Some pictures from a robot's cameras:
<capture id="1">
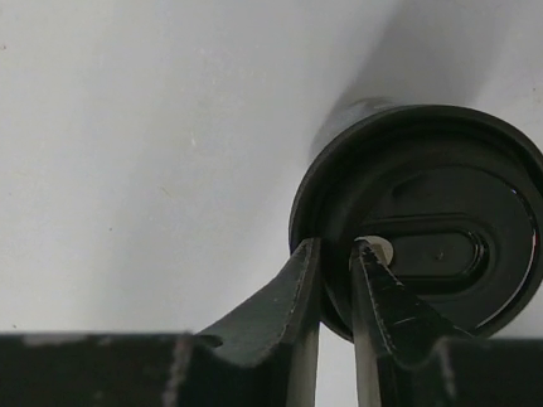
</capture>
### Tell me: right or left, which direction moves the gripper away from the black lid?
left

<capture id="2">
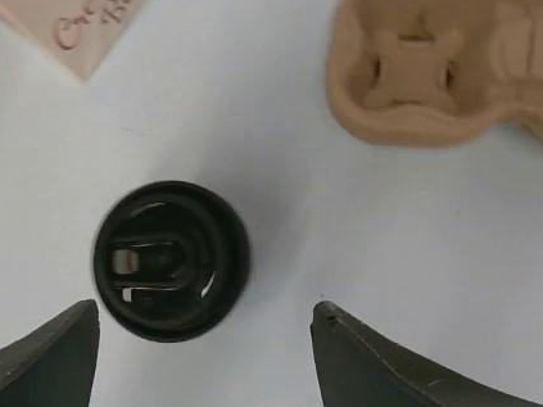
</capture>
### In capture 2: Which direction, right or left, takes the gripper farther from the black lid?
right

